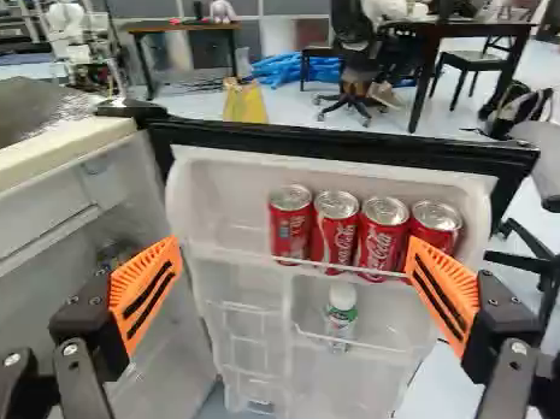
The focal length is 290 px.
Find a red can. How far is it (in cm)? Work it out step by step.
Pixel: (289, 202)
Edges: (290, 186), (290, 257)
Size in pixels = 257 - 186 = 71 px
Real size ≈ 9.3 cm
Depth = focal length · real size / size in pixels = 290 · 9.3 / 71 = 38.0 cm
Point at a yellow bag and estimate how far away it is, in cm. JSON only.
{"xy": [245, 106], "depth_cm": 223.1}
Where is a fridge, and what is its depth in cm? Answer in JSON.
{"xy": [239, 323], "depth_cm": 49.5}
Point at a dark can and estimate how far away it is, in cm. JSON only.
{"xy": [437, 223], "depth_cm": 32.0}
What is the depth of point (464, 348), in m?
0.121
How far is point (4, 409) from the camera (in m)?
0.083
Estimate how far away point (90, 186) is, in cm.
43.9
